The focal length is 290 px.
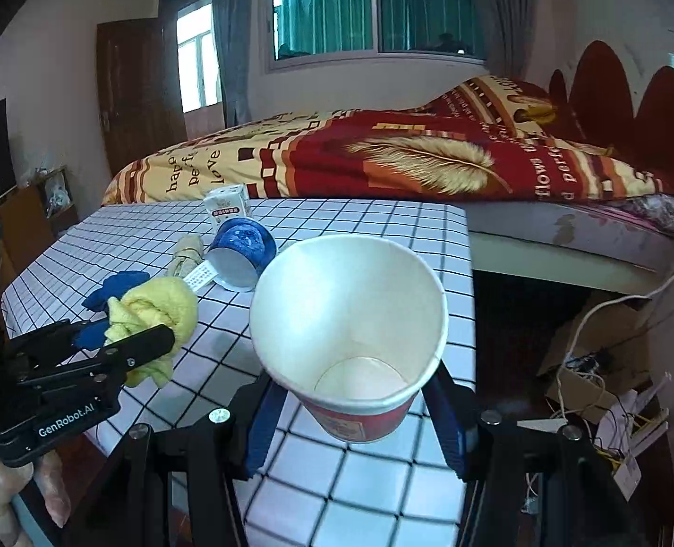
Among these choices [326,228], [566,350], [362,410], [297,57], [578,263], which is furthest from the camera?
[297,57]

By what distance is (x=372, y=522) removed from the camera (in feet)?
0.413

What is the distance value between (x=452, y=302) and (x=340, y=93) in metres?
1.967

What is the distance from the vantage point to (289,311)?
11.5 centimetres

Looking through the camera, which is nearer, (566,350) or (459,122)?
(566,350)

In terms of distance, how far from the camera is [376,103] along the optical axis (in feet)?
5.669

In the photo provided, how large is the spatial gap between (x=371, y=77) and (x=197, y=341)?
2.005 metres

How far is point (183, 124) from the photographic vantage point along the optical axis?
2351 mm

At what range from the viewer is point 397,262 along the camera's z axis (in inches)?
4.41

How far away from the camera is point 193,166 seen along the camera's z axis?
0.685 metres

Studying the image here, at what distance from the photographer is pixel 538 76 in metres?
1.204

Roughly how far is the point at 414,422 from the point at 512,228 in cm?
51.1

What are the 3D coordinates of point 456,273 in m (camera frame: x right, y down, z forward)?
(0.143, -0.001, 0.328)

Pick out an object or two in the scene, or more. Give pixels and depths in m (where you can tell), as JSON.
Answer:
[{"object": "red paper cup", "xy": [350, 317], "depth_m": 0.135}, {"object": "cardboard box", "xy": [601, 351]}]

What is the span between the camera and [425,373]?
0.270 ft

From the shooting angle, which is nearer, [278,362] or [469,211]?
[278,362]

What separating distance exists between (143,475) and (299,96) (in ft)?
7.419

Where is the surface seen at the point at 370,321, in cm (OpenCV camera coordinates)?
(1.6, 2.2, 13.4)
